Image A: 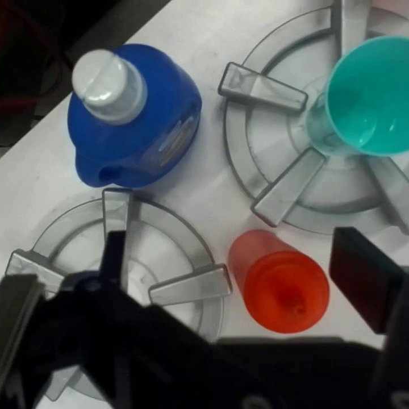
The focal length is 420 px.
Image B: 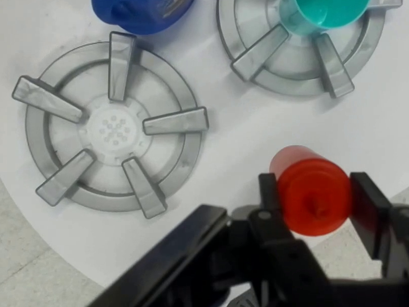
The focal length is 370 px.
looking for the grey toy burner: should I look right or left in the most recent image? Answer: Left
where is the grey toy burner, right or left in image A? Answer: Right
